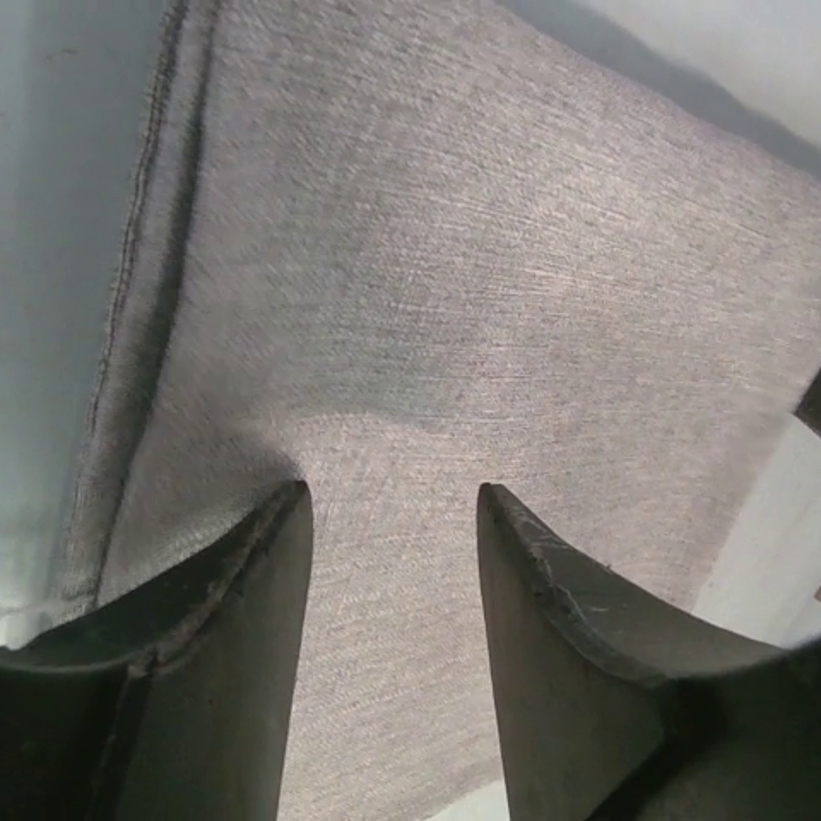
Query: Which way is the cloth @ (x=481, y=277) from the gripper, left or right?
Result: I'd say right.
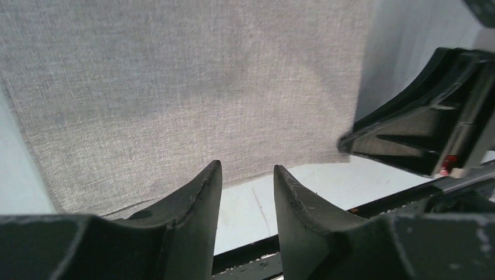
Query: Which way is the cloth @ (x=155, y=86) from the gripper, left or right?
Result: I'd say left.
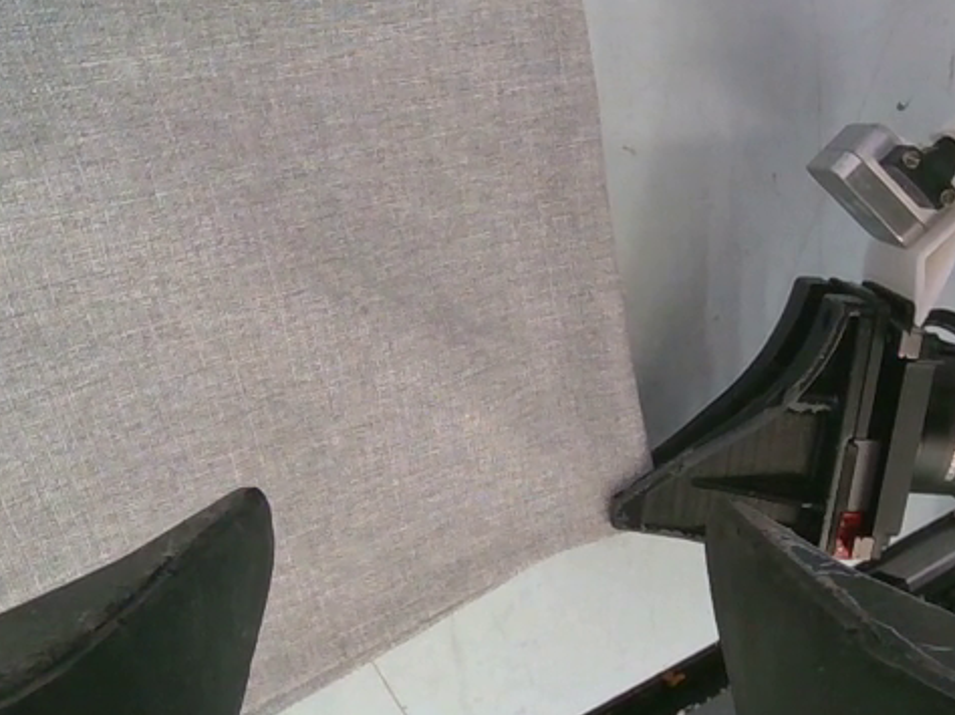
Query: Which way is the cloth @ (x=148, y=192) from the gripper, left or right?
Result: I'd say left.
